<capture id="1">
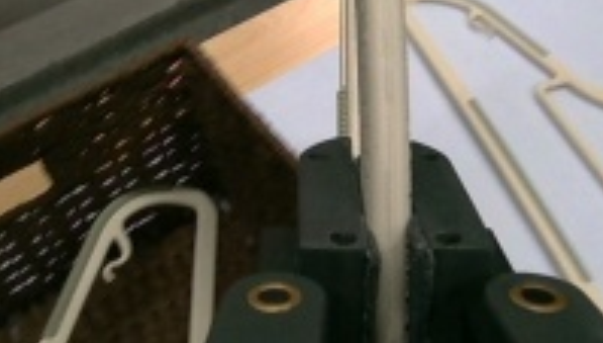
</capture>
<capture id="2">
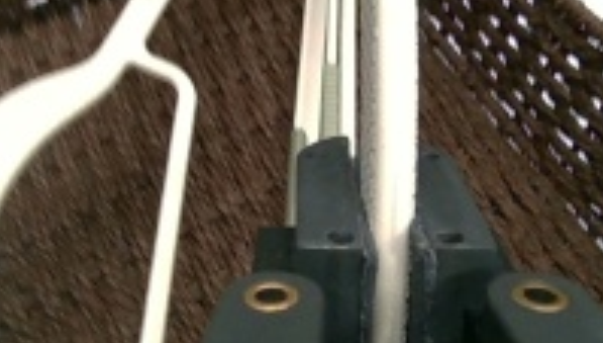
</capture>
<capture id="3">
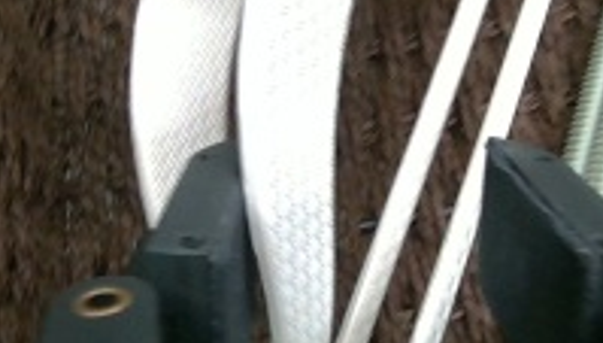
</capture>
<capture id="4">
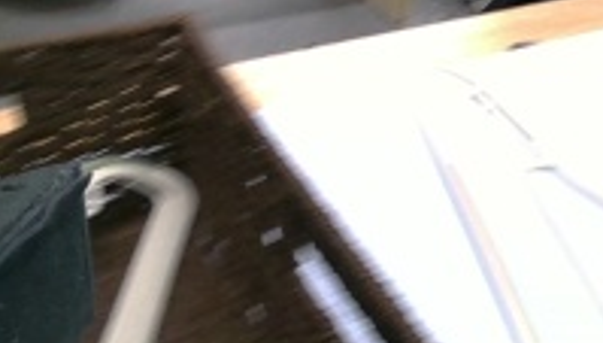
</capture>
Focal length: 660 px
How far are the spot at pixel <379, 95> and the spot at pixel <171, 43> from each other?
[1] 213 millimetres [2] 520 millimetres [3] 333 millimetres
1
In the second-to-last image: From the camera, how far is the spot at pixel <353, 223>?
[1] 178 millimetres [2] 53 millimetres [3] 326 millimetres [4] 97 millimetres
1
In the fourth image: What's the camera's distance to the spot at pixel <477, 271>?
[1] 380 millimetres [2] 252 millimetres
1
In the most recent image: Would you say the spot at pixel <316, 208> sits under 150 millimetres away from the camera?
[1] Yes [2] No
2
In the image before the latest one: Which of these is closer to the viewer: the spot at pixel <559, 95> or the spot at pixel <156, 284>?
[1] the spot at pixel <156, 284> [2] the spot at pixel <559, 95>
1
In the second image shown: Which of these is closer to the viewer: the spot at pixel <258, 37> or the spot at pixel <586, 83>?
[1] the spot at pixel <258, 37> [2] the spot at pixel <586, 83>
2
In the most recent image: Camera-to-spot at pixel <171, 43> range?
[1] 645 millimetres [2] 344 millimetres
2
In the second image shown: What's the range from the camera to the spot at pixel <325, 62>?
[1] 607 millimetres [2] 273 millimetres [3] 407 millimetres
2
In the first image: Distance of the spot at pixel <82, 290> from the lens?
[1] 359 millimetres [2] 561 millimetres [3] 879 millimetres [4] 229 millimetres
1
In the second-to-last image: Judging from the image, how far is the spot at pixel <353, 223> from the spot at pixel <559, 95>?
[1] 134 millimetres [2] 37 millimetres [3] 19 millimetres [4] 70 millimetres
4
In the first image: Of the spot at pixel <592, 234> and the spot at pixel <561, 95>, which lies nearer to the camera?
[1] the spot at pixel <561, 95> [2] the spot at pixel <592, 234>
2
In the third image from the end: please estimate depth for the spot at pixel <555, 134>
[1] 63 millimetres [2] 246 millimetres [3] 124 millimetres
2
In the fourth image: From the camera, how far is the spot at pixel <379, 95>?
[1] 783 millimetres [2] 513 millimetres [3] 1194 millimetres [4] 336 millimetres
2
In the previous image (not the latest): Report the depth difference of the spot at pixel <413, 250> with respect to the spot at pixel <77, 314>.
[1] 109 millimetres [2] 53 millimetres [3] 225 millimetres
1
